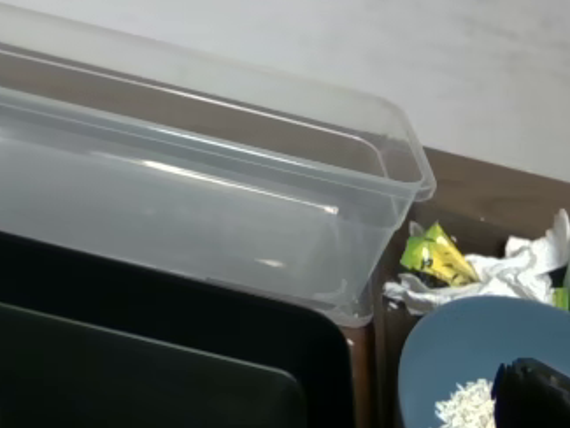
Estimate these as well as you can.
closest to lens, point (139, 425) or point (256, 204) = point (139, 425)
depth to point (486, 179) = 24.4 inches
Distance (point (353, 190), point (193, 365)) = 5.0 inches
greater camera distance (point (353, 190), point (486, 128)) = point (486, 128)
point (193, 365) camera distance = 11.9 inches
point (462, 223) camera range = 20.4 inches
